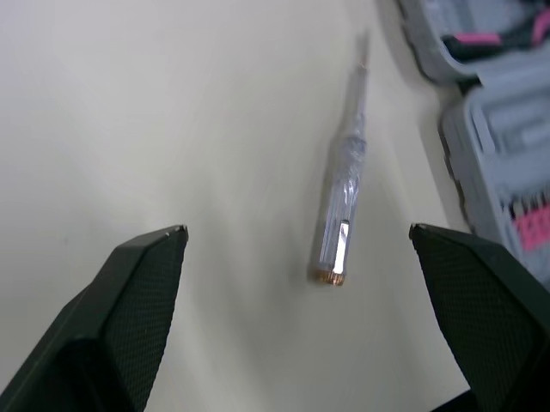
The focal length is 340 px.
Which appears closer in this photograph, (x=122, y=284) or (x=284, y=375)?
(x=122, y=284)

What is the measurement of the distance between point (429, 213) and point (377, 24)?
3.75 inches

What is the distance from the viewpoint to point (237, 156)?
0.477 feet

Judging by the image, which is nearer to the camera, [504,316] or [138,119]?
[504,316]

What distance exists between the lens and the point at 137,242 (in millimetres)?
79

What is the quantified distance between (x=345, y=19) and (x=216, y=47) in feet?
0.21

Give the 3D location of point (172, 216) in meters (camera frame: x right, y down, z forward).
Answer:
(-0.041, 0.004, 0.138)

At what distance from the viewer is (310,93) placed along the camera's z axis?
0.15 m

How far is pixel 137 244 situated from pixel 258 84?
0.10m

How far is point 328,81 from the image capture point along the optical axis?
0.513 feet

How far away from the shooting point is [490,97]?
156 millimetres

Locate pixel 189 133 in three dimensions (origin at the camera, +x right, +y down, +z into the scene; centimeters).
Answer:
(-3.5, -3.1, 14.1)

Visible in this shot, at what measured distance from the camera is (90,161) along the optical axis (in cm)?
13.2

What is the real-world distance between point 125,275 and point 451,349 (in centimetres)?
7.5

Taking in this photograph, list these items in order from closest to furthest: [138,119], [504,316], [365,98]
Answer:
[504,316] < [138,119] < [365,98]

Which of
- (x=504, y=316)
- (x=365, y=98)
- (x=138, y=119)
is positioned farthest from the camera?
(x=365, y=98)

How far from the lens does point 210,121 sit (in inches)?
5.66

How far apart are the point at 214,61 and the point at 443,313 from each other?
129 mm

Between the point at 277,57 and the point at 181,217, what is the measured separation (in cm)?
8.3

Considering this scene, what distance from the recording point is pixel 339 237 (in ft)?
0.50

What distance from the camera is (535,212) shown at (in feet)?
0.53

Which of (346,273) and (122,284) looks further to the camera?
(346,273)

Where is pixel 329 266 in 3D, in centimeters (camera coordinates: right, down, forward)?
(2.5, 2.7, 15.0)
